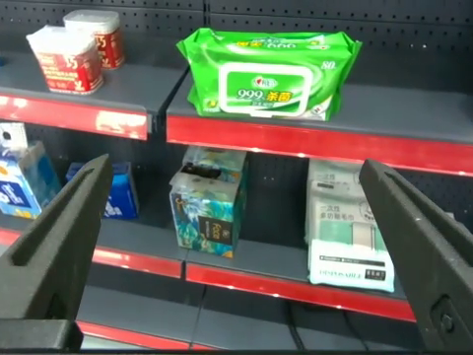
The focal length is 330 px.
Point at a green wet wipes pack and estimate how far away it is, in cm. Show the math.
Location: (269, 73)
Endpoints: (191, 72), (347, 76)
Span in pixels = √((347 − 191)² + (76 − 72)²) = 156 px
Real span ≈ 19.7 cm
Depth = focal length × real span / span in pixels = 330 × 19.7 / 156 = 41.7 cm
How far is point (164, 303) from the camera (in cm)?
100.1
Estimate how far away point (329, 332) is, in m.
0.969
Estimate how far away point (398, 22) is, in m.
0.590
